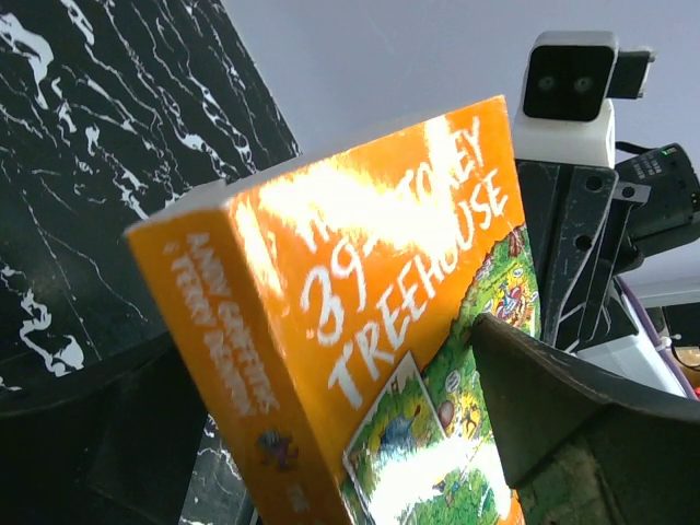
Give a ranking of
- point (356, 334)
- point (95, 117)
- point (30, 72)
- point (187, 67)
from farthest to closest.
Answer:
point (187, 67), point (95, 117), point (30, 72), point (356, 334)

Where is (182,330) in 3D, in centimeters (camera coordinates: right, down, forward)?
(-3.0, 1.1, 7.5)

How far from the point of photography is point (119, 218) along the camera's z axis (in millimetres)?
306

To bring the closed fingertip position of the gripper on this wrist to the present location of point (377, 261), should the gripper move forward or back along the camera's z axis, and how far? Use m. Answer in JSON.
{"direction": "back", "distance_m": 0.049}

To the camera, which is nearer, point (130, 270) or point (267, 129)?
point (130, 270)

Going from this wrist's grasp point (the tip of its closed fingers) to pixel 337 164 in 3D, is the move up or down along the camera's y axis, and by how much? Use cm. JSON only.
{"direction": "up", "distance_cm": 4.1}

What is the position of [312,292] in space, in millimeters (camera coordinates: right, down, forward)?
(-8, 5, 83)

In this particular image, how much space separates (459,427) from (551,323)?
9.7cm

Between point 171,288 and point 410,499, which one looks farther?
point 410,499

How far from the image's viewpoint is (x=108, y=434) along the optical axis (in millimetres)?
78

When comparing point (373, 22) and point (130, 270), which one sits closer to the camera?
point (130, 270)

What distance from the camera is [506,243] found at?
0.161 metres

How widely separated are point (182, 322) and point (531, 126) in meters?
0.237

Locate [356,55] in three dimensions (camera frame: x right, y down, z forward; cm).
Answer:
(0.6, -27.8, 55.7)

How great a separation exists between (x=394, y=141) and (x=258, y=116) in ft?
1.433

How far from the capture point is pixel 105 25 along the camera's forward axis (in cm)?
32.3

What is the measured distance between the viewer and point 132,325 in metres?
0.301

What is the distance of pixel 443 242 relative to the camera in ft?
0.411

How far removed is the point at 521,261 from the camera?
17.4cm

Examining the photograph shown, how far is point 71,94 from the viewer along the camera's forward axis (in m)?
0.288

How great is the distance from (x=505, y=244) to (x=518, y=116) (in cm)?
13.1

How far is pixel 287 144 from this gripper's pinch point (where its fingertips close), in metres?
0.448

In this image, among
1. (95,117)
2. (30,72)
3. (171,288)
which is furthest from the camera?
(95,117)

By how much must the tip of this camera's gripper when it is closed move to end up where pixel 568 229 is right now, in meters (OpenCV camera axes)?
(0.115, -0.039, 0.072)

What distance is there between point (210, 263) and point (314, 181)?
0.026 m

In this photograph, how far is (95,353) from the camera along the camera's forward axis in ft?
0.893

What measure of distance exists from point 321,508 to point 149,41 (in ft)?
1.320
